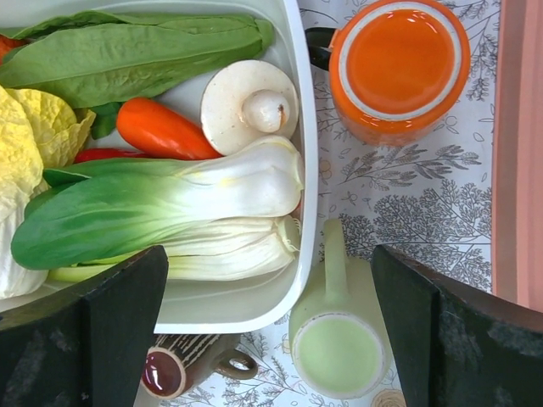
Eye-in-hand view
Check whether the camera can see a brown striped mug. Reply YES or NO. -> YES
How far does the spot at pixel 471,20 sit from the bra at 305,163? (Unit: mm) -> no bra in this image
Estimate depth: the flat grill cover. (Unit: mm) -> no flat grill cover in this image
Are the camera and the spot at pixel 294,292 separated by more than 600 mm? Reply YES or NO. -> NO
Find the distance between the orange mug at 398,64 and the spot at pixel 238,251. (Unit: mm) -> approximately 174 mm
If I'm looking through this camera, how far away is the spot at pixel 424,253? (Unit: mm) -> approximately 303 mm
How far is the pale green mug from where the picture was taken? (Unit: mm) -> approximately 222 mm
